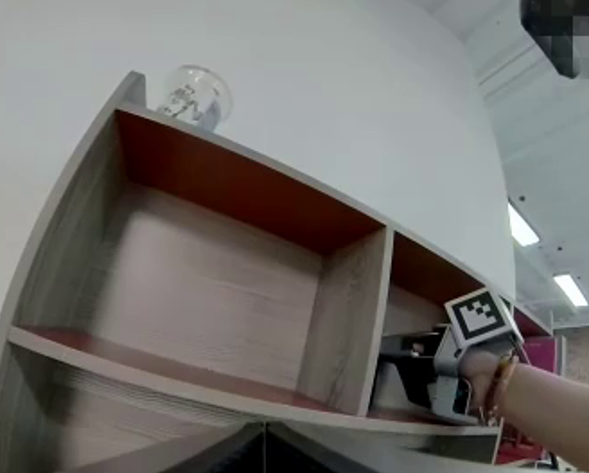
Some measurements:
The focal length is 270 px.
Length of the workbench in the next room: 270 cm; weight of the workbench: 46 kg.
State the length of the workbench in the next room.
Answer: The workbench in the next room is 270 cm long.
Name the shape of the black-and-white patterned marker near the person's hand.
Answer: Roughly square
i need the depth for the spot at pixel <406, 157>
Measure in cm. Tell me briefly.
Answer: About 58.6 cm from the camera.
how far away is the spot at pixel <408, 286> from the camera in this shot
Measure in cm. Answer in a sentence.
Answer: The depth is 44.9 cm.
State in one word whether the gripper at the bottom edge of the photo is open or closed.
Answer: Closed
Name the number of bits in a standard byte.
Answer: Eight bits
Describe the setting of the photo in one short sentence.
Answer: It is an indoor room with a wood-look shelving unit against a pale wall.
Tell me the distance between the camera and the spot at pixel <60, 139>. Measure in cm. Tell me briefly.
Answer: 28.4 cm.
